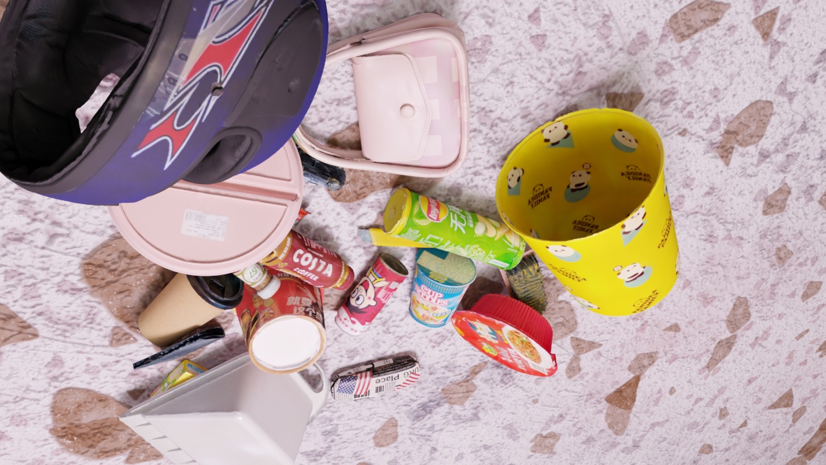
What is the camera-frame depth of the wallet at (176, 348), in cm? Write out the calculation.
Opposite edges: (134, 368), (222, 327)
True size across the view ~ 13.7 cm
Size in the image = sqrt((222 - 134)**2 + (368 - 327)**2) = 97 px
Focal length ~ 590 px
Depth = focal length * true size / size in the image = 590 * 13.7 / 97 = 83.3 cm
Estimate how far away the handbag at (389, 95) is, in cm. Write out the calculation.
Opposite edges: (293, 134), (469, 133)
True size across the view ~ 22.3 cm
Size in the image = sqrt((469 - 293)**2 + (134 - 133)**2) = 176 px
Depth = focal length * true size / size in the image = 590 * 22.3 / 176 = 74.8 cm
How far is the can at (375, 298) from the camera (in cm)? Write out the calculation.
Opposite edges: (398, 259), (343, 331)
True size across the view ~ 14.0 cm
Size in the image = sqrt((398 - 343)**2 + (331 - 259)**2) = 91 px
Depth = focal length * true size / size in the image = 590 * 14.0 / 91 = 90.8 cm
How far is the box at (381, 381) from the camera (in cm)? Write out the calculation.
Opposite edges: (330, 389), (420, 367)
True size across the view ~ 16.2 cm
Size in the image = sqrt((420 - 330)**2 + (389 - 367)**2) = 93 px
Depth = focal length * true size / size in the image = 590 * 16.2 / 93 = 102.8 cm
